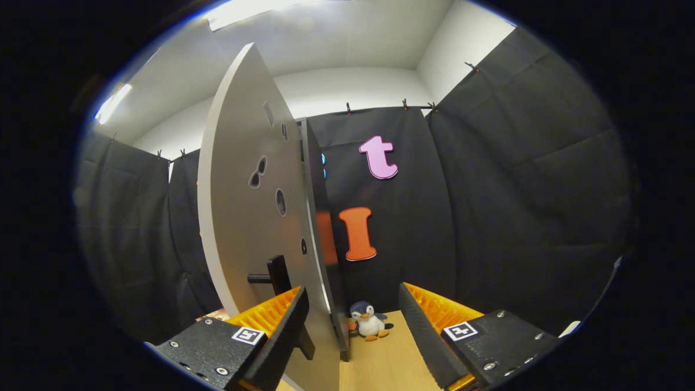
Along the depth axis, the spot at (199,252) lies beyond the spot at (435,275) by 11 centimetres.
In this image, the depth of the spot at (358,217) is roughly 81 centimetres.
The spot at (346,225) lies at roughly 81 centimetres from the camera.
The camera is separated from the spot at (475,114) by 57 centimetres.
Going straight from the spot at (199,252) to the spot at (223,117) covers 113 centimetres.
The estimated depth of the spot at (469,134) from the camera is 64 centimetres.
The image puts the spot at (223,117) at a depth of 12 centimetres.
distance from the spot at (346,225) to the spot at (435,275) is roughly 47 centimetres
